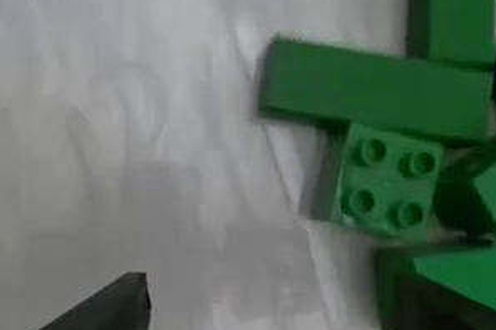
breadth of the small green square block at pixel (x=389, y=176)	33mm
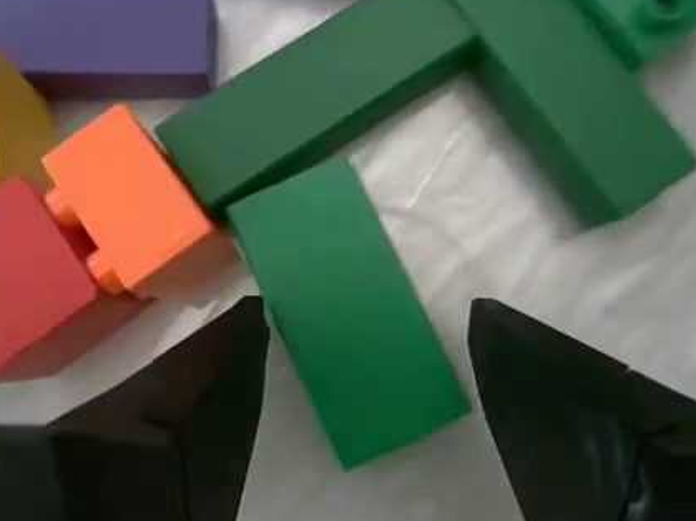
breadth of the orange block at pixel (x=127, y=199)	21mm
